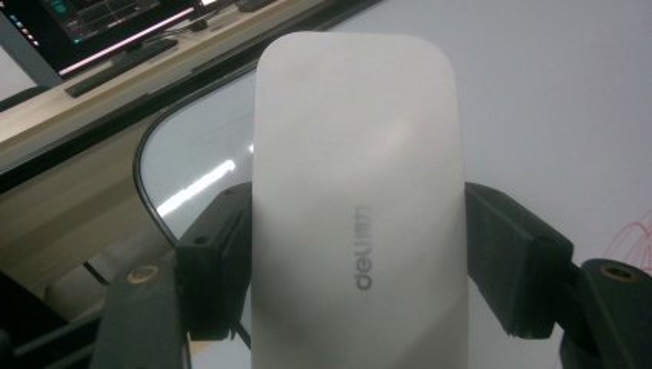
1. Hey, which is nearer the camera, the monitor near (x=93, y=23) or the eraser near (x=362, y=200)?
the eraser
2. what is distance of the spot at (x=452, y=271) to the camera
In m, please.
0.091 meters
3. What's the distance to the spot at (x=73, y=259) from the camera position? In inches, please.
52.4 inches
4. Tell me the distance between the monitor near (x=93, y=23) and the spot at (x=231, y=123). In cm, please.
177.6 centimeters
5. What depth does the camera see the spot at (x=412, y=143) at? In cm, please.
9.6 centimeters
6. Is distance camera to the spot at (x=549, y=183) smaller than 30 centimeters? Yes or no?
yes
